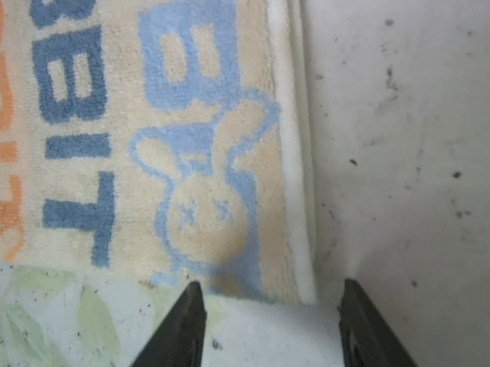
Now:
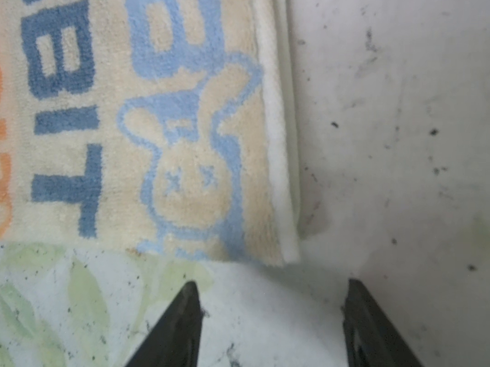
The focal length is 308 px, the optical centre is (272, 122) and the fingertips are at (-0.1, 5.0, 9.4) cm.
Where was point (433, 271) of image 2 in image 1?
[456, 316]
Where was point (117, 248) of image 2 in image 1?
[130, 279]
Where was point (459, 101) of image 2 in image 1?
[483, 144]
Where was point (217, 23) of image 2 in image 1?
[232, 58]
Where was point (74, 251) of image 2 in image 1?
[85, 276]
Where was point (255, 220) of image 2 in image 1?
[272, 260]
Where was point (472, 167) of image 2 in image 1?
out of view
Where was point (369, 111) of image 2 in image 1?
[389, 150]
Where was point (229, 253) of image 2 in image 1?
[245, 291]
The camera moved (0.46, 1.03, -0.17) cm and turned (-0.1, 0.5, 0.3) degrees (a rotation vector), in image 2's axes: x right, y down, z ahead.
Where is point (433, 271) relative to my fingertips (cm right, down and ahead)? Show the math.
Match in image 1: (456, 316)
Lens distortion: small
Corrected for the turn = (456, 316) rotated by (0.1, -0.5, -0.3) degrees = (453, 313)
Parallax in y = 313 − 271 = 42 px
Pixels from centre = 313 − 122 = 191 px
Depth = (focal length × move down − pixels from centre × move ahead) ÷ parallax = (308 × 1.03 − 191 × (-0.17)) ÷ 42 = (317.24 − (-32.47)) ÷ 42 = 349.71 ÷ 42 = 8.3 cm
Right of the camera ≈ 4.4 cm
Down from the camera ≈ 3.8 cm
From the fingertips = (right, down, depth) − fingertips = (4.4, 3.8, 8.3) − (-0.1, 5.0, 9.4) = (4.5, -1.2, -1.1) cm
Between the fingers? maybe
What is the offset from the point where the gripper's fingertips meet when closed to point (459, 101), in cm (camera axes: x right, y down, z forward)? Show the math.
Match in image 1: (483, 144)
Lens distortion: small
Corrected for the turn = (483, 144) rotated by (0.1, -0.5, -0.3) degrees = (479, 142)
Parallax in y = 142 − 101 = 41 px
Pixels from centre = 142 − 122 = 20 px
Depth = (focal length × move down − pixels from centre × move ahead) ÷ parallax = (308 × 1.03 − 20 × (-0.17)) ÷ 41 = (317.24 − (-3.4)) ÷ 41 = 320.64 ÷ 41 = 7.8 cm
Right of the camera = (x − centre x) × depth ÷ focal length = (459 − 272) × 7.8 ÷ 308 = 4.7 cm
Down from the camera = (y − centre y) × depth ÷ focal length = (101 − 122) × 7.8 ÷ 308 = -0.5 cm
From the fingertips = (right, down, depth) − fingertips = (4.7, -0.5, 7.8) − (-0.1, 5.0, 9.4) = (4.8, -5.5, -1.6) cm
Between the fingers? no
